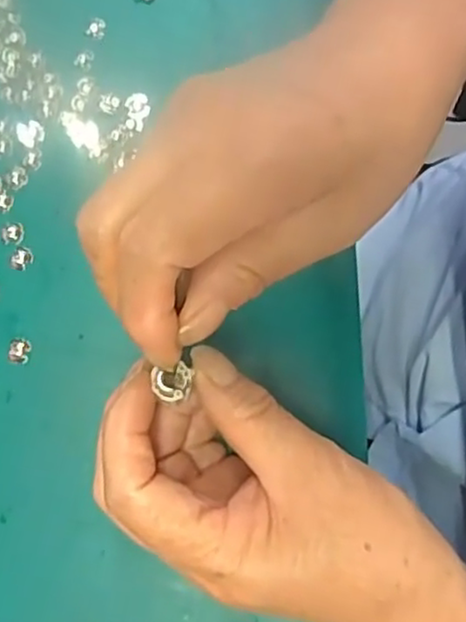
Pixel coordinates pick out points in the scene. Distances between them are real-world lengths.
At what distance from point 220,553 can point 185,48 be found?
0.215m

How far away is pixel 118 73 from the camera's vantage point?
0.307 meters

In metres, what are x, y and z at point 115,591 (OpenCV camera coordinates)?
(-0.047, 0.112, 0.282)

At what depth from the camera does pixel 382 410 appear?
1.437ft

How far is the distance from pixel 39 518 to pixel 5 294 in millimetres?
94

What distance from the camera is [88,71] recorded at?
307mm

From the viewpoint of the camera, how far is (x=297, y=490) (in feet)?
0.731

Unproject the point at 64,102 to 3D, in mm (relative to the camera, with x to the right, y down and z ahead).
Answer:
(-75, -93, 305)

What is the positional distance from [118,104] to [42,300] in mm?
93

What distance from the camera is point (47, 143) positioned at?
0.303 metres

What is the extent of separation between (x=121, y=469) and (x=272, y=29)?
0.205m

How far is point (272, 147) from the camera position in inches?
7.10

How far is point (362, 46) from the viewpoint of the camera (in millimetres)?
210

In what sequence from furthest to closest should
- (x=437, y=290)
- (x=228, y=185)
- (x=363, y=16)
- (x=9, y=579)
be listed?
(x=437, y=290) > (x=9, y=579) > (x=363, y=16) > (x=228, y=185)

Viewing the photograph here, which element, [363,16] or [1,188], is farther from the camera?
[1,188]

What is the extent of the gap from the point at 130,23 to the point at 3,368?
0.536 feet

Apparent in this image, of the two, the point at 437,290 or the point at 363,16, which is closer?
the point at 363,16

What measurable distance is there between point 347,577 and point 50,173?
201 millimetres

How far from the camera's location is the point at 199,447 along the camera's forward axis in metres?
0.265

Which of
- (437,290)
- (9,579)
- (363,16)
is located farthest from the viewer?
(437,290)

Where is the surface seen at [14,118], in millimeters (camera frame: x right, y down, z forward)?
(-97, -86, 304)

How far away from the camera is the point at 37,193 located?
11.86 inches

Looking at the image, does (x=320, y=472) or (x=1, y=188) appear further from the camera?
(x=1, y=188)
